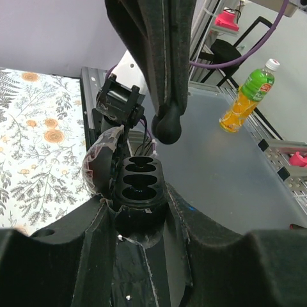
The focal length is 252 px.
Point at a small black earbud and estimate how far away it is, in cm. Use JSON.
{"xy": [167, 124], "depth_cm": 12.4}
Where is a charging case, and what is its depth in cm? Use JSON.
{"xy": [137, 178], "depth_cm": 12.1}
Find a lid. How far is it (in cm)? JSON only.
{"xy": [101, 163], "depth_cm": 10.0}
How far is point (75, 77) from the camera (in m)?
0.72
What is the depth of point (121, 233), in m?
0.11
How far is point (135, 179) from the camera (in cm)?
12.1
